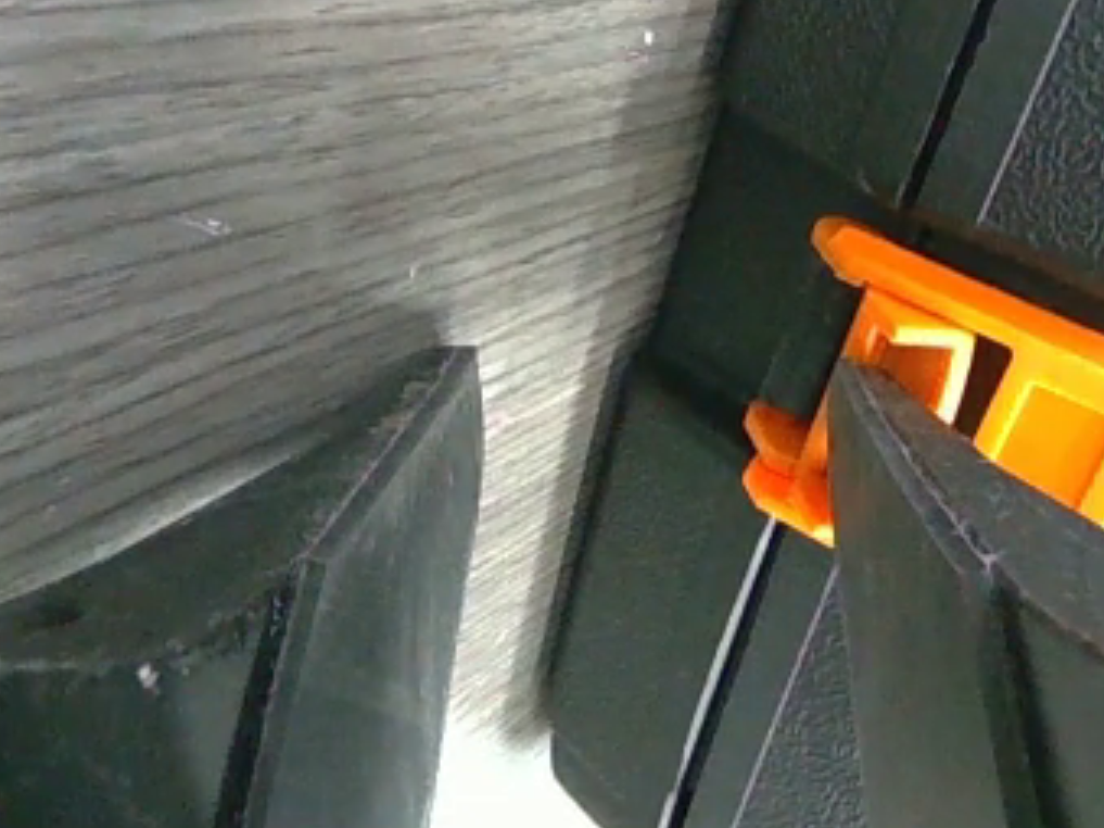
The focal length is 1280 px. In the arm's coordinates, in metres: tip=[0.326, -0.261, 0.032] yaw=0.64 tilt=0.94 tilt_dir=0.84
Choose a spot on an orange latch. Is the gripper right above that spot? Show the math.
Orange latch: at (1079, 402)
Where the gripper would land: (525, 306)
Gap right in the image ≈ 0.022 m
Gap up in the image ≈ 0.005 m (measured in the arm's xy plane; from this camera angle, the point appears below the landing spot)
Image right, in the arm's axes = (cos(yaw), sin(yaw)) = (cos(0.64), sin(0.64)) = (0.802, 0.597)
Image up, in the arm's axes = (-sin(yaw), cos(yaw)) = (-0.597, 0.802)
Move = gap right × image right + gap up × image up = 0.022 × (0.802, 0.597) + 0.005 × (-0.597, 0.802) = (0.015, 0.017) m
Target = tip + move = (0.326, -0.261) + (0.015, 0.017) = (0.341, -0.244) m
Length of the move = √(0.015² + 0.017²) = 0.023 m
Lined up (within 0.02 m)? 0.023 ≥ 0.02, so no
